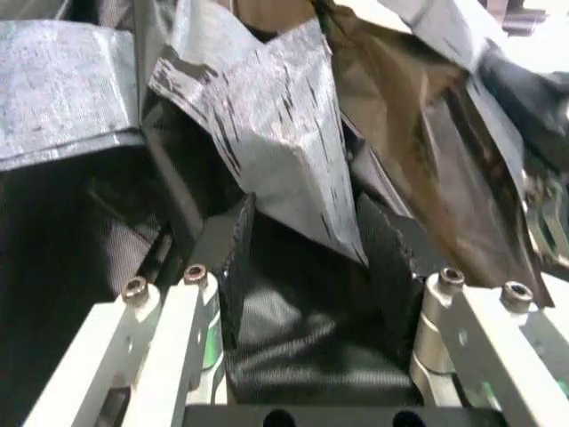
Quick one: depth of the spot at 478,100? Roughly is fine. It's 13 centimetres away.
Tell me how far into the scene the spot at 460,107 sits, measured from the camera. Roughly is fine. It's 13 centimetres away.
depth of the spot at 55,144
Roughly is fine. Somewhere near 14 centimetres.
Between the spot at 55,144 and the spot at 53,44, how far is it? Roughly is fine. Around 4 centimetres.
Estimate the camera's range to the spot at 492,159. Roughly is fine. Roughly 13 centimetres from the viewpoint.
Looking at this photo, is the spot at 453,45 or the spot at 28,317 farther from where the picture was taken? The spot at 28,317 is further away.
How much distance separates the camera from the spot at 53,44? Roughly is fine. I'd say 15 centimetres.
